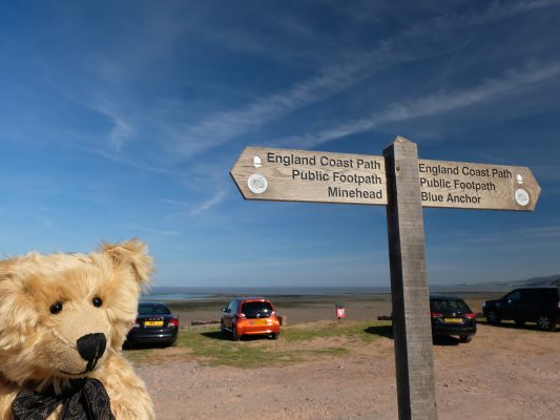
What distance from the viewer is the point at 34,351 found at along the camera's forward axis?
1939 mm

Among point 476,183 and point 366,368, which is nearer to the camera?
point 476,183

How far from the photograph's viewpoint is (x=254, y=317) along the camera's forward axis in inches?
569

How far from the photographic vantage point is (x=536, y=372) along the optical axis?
8.72 m

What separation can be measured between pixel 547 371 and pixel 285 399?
19.8 ft

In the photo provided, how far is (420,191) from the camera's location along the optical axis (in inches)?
137

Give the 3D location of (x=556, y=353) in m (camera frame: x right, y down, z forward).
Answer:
(7.58, 3.93, 11.18)

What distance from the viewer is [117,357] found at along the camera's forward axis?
242 centimetres

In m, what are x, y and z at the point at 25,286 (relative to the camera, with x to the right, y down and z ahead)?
(-1.24, 0.37, 2.03)

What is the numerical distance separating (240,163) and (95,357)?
65.9 inches

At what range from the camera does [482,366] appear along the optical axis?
938 centimetres

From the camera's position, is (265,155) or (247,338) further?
(247,338)

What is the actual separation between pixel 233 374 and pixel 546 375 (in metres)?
6.56

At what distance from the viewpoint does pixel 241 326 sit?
14307mm

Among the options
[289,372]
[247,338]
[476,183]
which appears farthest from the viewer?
[247,338]

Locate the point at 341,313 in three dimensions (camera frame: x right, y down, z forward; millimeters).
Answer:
(3331, 5539, 21993)

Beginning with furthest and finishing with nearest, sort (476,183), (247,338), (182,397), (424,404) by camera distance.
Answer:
(247,338), (182,397), (476,183), (424,404)

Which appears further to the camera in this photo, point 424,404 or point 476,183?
point 476,183

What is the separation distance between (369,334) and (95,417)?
45.2 ft

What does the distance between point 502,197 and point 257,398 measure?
5.22 m

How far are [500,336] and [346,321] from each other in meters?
6.24

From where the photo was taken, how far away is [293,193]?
325cm

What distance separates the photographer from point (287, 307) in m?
43.5
